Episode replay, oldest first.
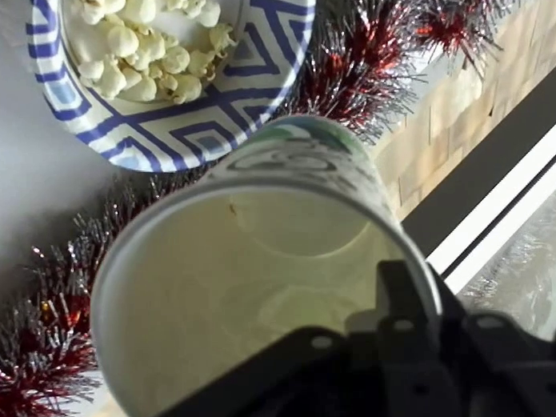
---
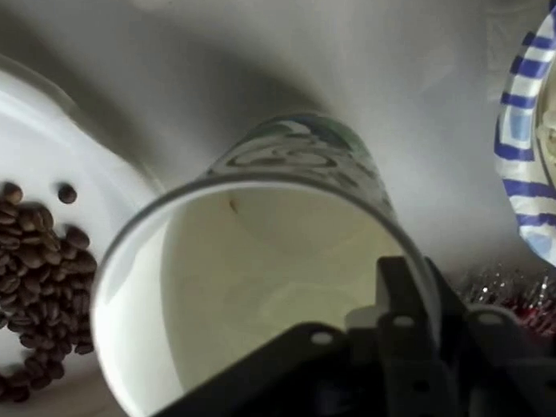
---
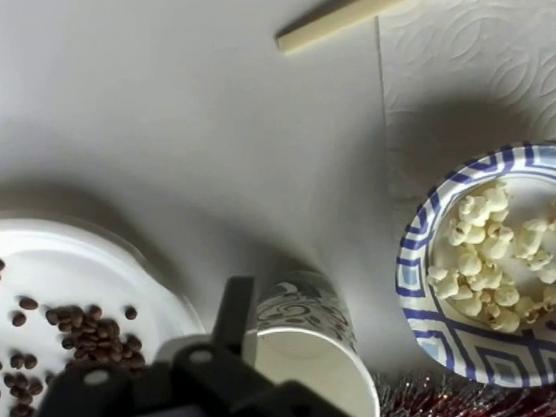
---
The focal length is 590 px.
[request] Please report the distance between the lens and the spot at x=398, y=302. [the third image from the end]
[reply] Around 14 cm.
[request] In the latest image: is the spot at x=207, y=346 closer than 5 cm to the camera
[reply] No.
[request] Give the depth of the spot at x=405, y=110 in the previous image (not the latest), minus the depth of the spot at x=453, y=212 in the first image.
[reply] -35 cm.
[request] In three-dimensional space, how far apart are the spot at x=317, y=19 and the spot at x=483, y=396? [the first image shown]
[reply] Around 29 cm.
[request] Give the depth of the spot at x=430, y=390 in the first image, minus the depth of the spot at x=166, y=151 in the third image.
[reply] -27 cm.
